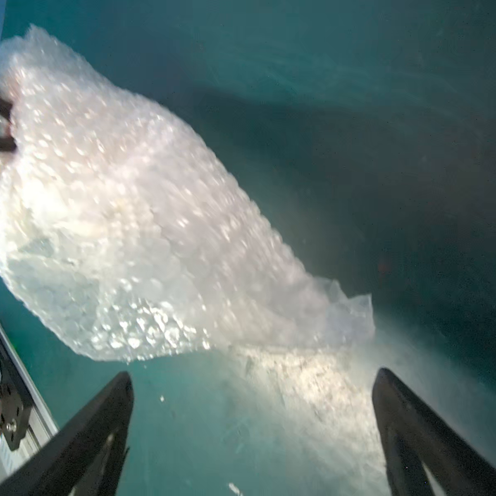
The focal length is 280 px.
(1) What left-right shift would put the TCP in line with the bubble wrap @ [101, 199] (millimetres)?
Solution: left by 69 millimetres
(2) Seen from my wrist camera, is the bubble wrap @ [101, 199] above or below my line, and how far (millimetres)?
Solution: up by 45 millimetres
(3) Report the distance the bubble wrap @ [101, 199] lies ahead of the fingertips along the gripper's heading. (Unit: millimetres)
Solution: approx. 61 millimetres
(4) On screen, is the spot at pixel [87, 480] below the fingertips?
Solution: yes
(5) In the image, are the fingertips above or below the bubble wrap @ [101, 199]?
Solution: below
